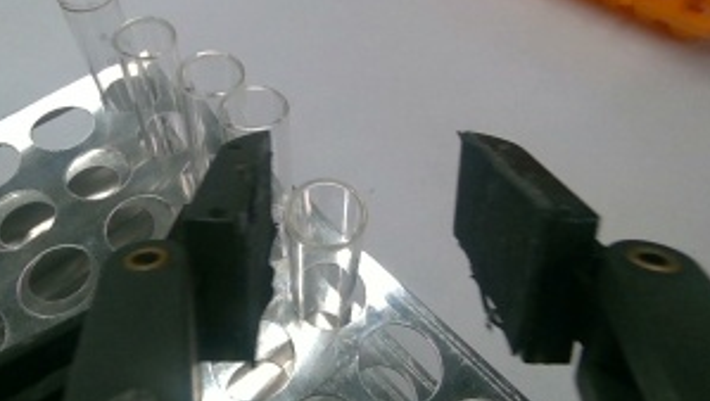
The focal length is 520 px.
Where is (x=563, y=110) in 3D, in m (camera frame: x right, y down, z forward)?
(0.109, -0.048, 0.277)

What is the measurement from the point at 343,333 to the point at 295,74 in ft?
0.61

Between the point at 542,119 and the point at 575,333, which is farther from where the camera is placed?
the point at 542,119

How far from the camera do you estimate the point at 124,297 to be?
0.210ft

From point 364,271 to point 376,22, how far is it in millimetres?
217

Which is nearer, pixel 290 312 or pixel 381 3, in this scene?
pixel 290 312

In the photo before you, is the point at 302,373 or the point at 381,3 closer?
the point at 302,373

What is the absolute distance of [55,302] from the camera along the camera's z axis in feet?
0.38

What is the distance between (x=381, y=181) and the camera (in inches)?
9.38

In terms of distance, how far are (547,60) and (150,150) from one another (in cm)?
23.9

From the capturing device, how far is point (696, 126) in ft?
0.91

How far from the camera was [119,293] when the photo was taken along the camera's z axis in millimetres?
65

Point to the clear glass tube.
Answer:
(326, 238)

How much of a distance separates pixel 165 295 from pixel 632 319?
0.06m

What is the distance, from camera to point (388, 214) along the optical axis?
0.749ft

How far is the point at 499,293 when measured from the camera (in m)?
0.09

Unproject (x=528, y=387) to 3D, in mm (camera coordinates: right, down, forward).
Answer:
(61, 66, 192)

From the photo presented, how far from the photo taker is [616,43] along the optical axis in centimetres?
31.5
